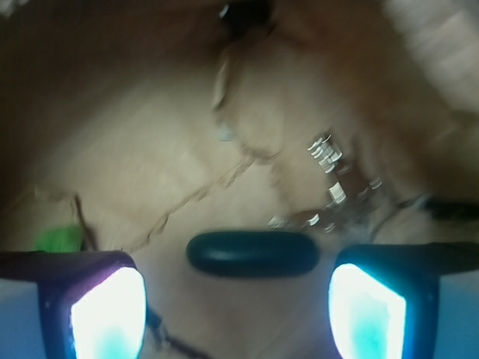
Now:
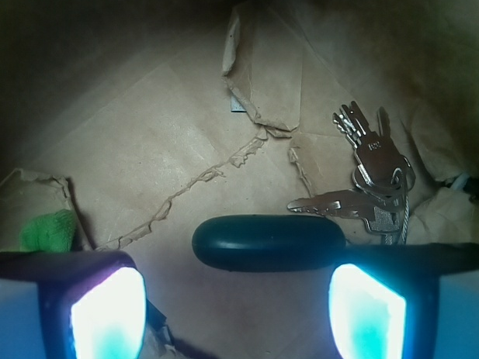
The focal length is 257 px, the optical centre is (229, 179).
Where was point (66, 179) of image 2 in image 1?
[74, 197]
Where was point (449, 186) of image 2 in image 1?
[410, 206]
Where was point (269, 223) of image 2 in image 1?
[251, 237]
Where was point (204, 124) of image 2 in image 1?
[197, 149]
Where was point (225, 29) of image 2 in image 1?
[216, 65]
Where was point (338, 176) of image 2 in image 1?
[313, 196]
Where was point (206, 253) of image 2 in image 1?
[199, 260]
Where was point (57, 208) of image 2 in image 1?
[66, 222]
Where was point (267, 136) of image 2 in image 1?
[251, 161]
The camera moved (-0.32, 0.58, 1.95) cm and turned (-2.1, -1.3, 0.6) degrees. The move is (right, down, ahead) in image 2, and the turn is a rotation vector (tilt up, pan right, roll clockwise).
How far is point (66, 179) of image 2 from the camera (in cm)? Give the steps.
Match in image 1: (74, 197)
Lens distortion: too large to triangulate
Estimated depth ≈ 12.5 cm
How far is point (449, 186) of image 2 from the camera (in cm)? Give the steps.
Match in image 1: (410, 206)
Lens distortion: too large to triangulate
Estimated depth ≈ 11.5 cm
